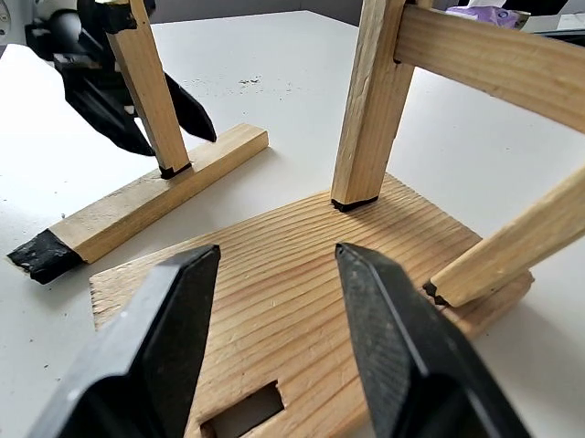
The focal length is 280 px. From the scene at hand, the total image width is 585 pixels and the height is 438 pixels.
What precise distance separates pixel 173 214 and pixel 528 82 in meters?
0.231

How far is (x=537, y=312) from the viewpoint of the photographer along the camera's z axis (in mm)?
175

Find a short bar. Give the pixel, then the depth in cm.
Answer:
[150,92], 19.9 cm

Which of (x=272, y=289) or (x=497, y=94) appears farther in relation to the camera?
(x=272, y=289)

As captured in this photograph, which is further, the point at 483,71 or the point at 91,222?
the point at 91,222

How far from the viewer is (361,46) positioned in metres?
0.155

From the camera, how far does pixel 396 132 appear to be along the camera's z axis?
18.5 cm

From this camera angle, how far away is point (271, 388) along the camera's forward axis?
12.7 cm

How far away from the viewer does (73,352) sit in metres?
0.154

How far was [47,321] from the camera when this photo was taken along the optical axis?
0.546ft

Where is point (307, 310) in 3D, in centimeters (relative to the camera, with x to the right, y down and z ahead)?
(1.1, 4.0, 14.7)

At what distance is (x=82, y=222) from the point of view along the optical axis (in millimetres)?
200

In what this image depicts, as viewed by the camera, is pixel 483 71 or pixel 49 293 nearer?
pixel 483 71

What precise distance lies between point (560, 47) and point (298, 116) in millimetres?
285

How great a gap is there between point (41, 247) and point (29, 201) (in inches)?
3.57

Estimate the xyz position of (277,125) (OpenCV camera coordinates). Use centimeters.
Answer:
(-1.3, -13.5, 34.0)

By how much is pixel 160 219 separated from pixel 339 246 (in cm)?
17.7

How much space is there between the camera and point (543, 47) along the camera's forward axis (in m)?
0.101
